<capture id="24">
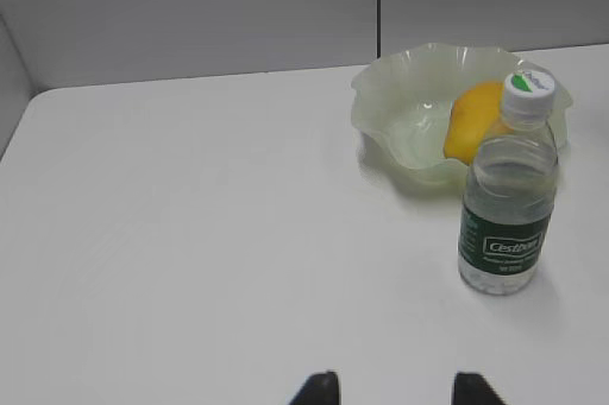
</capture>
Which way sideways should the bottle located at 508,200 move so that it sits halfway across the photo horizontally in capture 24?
Left.

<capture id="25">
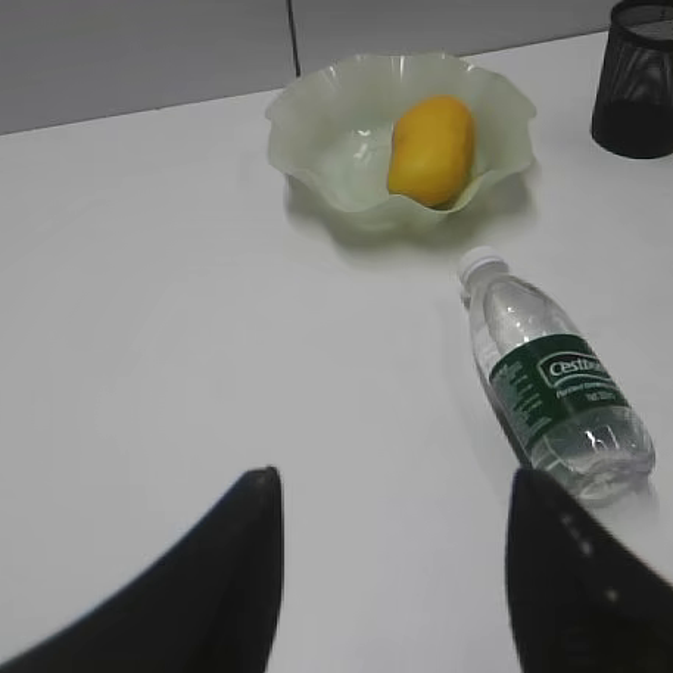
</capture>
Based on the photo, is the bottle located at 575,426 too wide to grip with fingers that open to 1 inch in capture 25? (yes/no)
Yes.

